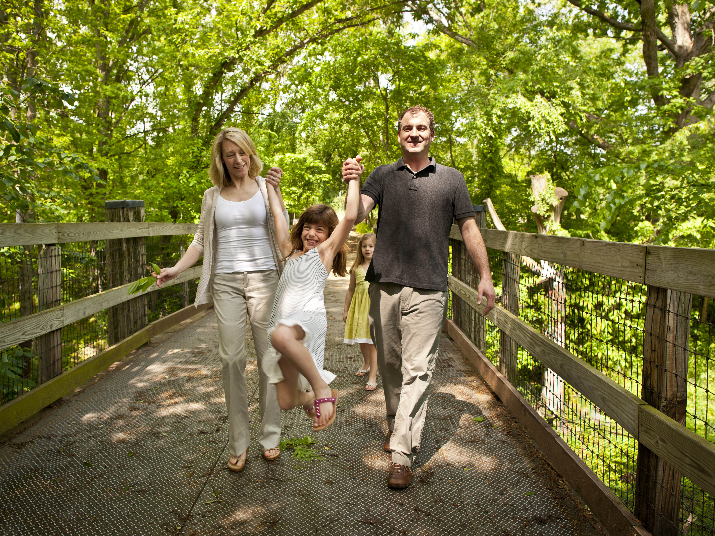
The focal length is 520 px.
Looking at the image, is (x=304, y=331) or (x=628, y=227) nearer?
(x=304, y=331)

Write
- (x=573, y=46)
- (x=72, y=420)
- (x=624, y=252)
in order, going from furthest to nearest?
(x=573, y=46)
(x=72, y=420)
(x=624, y=252)

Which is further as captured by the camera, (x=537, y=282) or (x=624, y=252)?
(x=537, y=282)

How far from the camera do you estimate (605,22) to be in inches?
607

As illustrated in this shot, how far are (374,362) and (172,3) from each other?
47.2ft

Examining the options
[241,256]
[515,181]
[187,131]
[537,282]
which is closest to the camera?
[241,256]

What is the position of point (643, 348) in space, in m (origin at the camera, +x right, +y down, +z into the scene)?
(1.24, 0.35, 2.28)

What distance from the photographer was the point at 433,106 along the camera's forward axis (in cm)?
1796

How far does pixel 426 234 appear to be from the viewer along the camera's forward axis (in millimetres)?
3005

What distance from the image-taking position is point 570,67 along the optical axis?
14754 mm

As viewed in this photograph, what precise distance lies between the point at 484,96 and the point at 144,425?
14667mm

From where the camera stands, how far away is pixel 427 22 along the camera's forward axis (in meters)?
18.2

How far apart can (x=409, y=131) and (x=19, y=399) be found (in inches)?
123

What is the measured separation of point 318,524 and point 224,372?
101 centimetres

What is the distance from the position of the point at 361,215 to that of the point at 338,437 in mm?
1522

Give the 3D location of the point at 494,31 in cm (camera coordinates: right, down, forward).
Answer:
(431, -747, 1647)

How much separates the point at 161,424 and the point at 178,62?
11562mm

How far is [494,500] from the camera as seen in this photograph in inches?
105

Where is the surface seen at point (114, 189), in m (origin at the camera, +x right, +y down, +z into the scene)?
(-5.80, -1.88, 12.18)

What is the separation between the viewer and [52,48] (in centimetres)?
1157

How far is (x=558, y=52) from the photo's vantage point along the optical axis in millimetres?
14736

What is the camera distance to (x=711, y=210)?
776 cm
